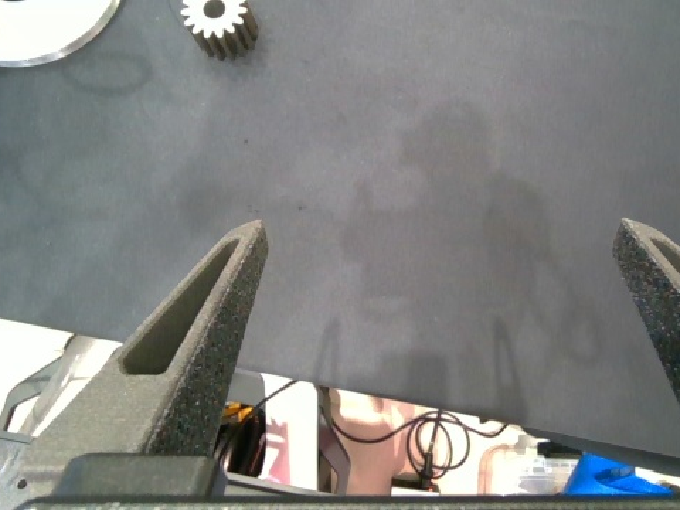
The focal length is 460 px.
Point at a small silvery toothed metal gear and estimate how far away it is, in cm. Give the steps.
Pixel: (224, 34)
Endpoints: (189, 29), (257, 29)
Span in the image = 257 - 189 = 68 px
Actual span ~ 4.2 cm
Distance from the camera = focal length * actual span / span in the image = 460 * 4.2 / 68 = 28.4 cm
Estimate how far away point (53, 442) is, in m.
0.066
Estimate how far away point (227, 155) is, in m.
0.302
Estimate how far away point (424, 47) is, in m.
0.316
